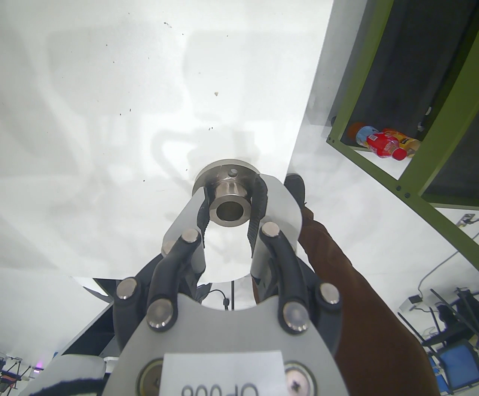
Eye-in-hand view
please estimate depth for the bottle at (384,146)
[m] 0.468 m.
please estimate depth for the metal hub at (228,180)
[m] 0.126 m.
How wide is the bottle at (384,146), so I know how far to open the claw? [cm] 6.1 cm.
